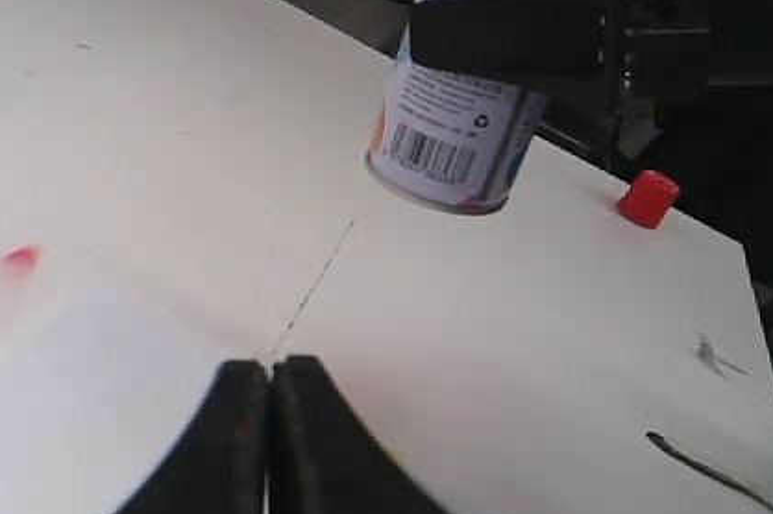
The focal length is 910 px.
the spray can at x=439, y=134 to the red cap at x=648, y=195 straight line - 498 mm
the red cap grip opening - 35 mm
